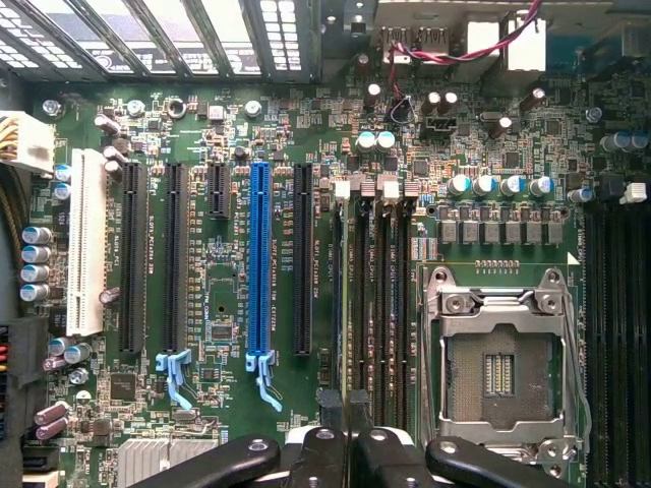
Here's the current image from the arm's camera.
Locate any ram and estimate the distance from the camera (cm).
[338, 296], 19.4 cm
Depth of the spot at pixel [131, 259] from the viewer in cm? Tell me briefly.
18.9 cm or so.
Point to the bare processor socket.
[500, 371]
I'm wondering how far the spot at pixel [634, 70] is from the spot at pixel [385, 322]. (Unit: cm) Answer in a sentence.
It comes to 18.3 cm.
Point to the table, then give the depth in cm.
I can't spot any table.
